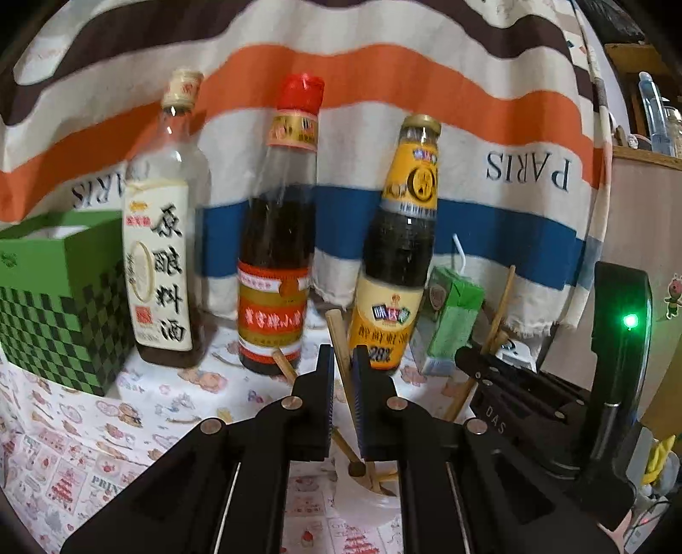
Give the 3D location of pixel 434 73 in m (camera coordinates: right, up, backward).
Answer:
(0.089, 0.198, -0.175)

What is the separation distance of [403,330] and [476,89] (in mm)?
270

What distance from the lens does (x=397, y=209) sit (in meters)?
0.20

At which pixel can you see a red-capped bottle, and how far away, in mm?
(275, 256), 190 mm

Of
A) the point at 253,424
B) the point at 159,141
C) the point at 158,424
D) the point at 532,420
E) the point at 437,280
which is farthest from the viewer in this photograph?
the point at 437,280

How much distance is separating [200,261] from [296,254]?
0.285 feet

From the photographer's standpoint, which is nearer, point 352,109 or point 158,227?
point 158,227

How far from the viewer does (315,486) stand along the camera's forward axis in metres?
0.24

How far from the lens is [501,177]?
244mm

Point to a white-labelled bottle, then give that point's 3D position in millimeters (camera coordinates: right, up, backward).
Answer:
[160, 256], at (-134, 21, -162)

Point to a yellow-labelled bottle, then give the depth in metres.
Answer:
(396, 256), 0.205 metres

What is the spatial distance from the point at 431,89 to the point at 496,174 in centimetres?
12.8

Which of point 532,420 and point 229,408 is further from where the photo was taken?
point 229,408

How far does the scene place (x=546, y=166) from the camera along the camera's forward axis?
17.3 centimetres

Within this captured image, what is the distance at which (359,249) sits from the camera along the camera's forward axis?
23.0 cm

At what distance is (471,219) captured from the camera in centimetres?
26.7

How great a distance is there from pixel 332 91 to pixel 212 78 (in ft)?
0.37

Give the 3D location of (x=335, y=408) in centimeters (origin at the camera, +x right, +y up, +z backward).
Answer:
(-0.3, -11.1, -21.7)

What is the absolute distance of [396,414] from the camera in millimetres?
71

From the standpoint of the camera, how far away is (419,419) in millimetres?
69

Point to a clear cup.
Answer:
(367, 498)
